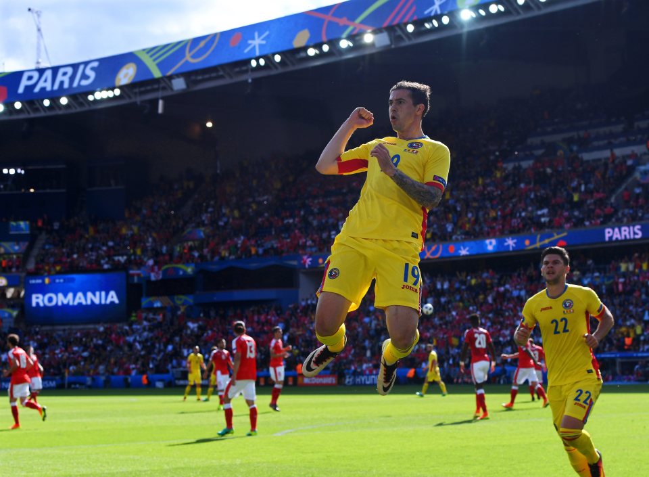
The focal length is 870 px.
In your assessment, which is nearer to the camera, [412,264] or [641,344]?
[412,264]

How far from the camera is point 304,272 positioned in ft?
168

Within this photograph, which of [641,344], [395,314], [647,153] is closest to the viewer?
[395,314]

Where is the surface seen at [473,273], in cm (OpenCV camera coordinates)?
(802, 189, 4681)

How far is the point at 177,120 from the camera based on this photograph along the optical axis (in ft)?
196

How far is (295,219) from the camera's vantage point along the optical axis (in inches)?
2116

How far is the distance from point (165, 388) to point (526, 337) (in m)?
41.5

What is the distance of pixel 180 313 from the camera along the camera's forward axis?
178ft

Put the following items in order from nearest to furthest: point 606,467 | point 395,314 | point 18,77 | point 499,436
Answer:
point 395,314 → point 606,467 → point 499,436 → point 18,77

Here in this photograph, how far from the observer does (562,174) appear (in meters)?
45.7

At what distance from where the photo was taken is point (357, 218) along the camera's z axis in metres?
7.64

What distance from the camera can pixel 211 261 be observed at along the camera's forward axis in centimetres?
5303

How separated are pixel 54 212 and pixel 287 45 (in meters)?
26.9

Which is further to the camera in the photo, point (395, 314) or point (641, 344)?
point (641, 344)

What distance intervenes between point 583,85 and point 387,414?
114 ft

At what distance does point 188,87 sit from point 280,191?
1028 cm

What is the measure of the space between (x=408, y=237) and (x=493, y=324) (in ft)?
112

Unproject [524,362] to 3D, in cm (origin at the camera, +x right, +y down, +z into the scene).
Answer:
(554, 344, 2408)

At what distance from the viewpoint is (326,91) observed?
5688 centimetres

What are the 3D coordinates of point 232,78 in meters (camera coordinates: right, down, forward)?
(-5.19, -9.01, 48.94)

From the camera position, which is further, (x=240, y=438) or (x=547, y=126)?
(x=547, y=126)

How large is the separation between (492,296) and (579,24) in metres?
16.0

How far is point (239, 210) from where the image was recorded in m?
57.4
